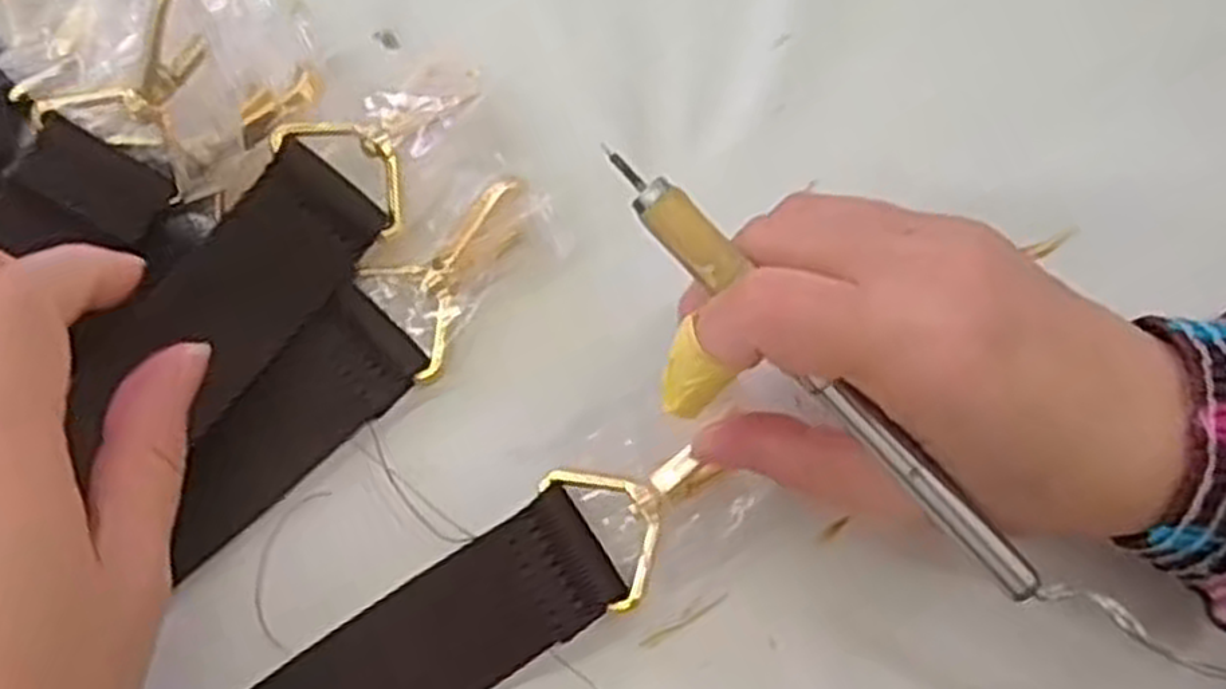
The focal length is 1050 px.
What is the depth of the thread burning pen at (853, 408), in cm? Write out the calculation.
Edges: (603, 149), (1040, 589)
Actual size parallel to the image plane ≈ 13.9 cm
Size in the image = √((1040 − 603)² + (589 − 149)²) = 620 px
Depth = focal length × actual size ÷ size in the image = 1050 × 13.9 ÷ 620 = 23.5 cm
